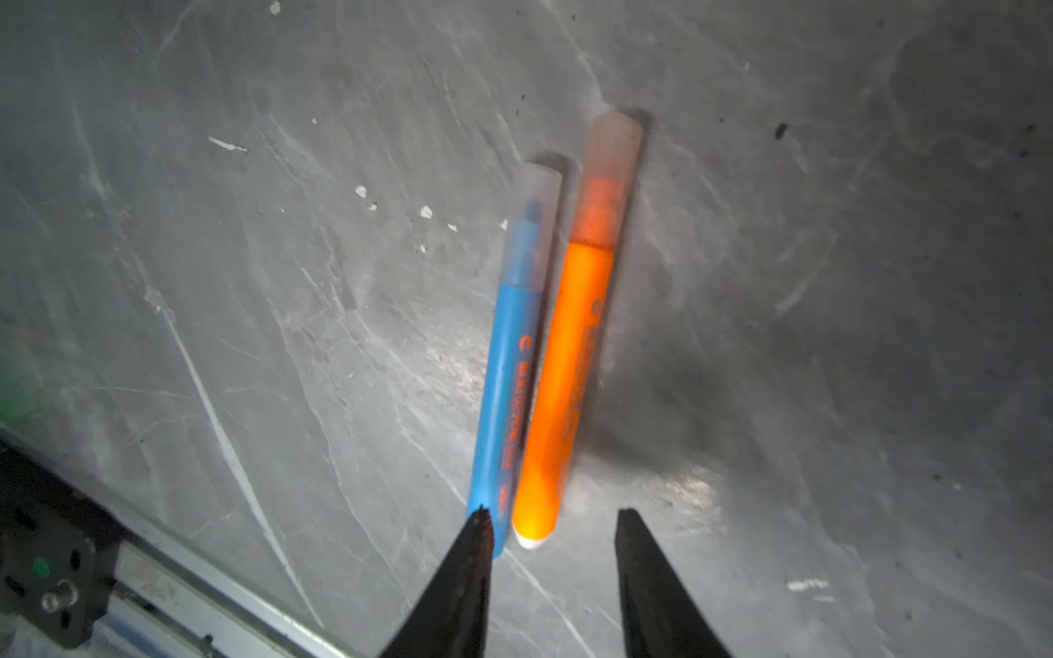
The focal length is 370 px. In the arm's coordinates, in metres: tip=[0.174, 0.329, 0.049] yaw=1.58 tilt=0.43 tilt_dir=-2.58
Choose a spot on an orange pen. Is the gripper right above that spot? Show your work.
Orange pen: at (616, 135)
Going straight down, the gripper lands at: (567, 468)
Offset right in the picture ≈ 0.014 m
Offset up in the picture ≈ 0.100 m
Picture right, in the arm's axes = (cos(yaw), sin(yaw)) = (cos(1.58), sin(1.58)) = (-0.009, 1.000)
Picture up, in the arm's axes = (-sin(yaw), cos(yaw)) = (-1.000, -0.009)
Move = offset right * picture right + offset up * picture up = 0.014 * (-0.009, 1.000) + 0.100 * (-1.000, -0.009) = (-0.100, 0.013) m
Target = tip + move = (0.174, 0.329) + (-0.100, 0.013) = (0.074, 0.342) m
Length of the move = sqrt((-0.100)^2 + 0.013^2) = 0.101 m
Lined up (within 0.02 m)? 0.101 >= 0.02, so no
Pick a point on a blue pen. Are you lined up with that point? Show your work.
Blue pen: at (535, 186)
Going straight down, the gripper lands at: (567, 468)
Offset right in the picture ≈ -0.010 m
Offset up in the picture ≈ 0.086 m
Picture right, in the arm's axes = (cos(yaw), sin(yaw)) = (cos(1.58), sin(1.58)) = (-0.009, 1.000)
Picture up, in the arm's axes = (-sin(yaw), cos(yaw)) = (-1.000, -0.009)
Move = offset right * picture right + offset up * picture up = -0.010 * (-0.009, 1.000) + 0.086 * (-1.000, -0.009) = (-0.086, -0.011) m
Target = tip + move = (0.174, 0.329) + (-0.086, -0.011) = (0.088, 0.318) m
Length of the move = sqrt((-0.086)^2 + (-0.011)^2) = 0.087 m
Lined up (within 0.02 m)? 0.087 >= 0.02, so no
